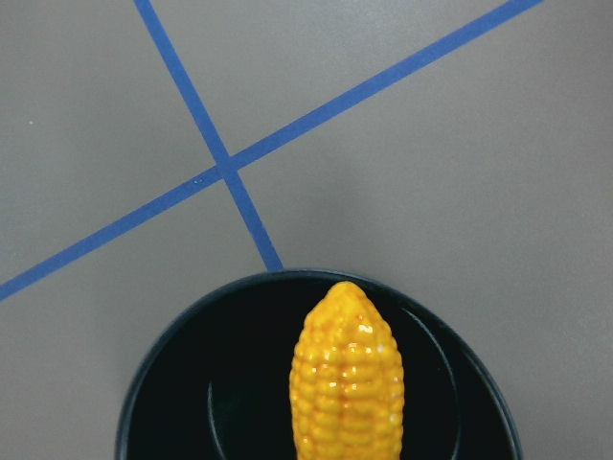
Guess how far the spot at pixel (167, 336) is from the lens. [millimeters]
192 millimeters

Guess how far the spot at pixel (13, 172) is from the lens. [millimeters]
310 millimeters

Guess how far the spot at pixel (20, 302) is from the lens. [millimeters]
305 millimeters

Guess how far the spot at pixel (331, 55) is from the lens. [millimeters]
276 millimeters

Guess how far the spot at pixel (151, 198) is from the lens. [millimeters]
292 millimeters

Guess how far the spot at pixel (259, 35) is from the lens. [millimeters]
284 millimeters

